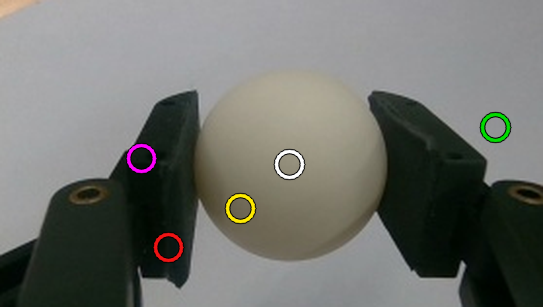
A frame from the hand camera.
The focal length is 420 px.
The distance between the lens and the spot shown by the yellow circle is 3.7in.
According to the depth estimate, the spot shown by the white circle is 3.5in from the camera.
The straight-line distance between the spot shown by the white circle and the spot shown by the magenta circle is 1.2in.
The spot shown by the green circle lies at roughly 9.4in from the camera.
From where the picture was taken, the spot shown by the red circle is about 3.3in away.
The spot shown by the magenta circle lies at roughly 3.2in from the camera.
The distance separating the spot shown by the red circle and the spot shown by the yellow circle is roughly 0.7in.
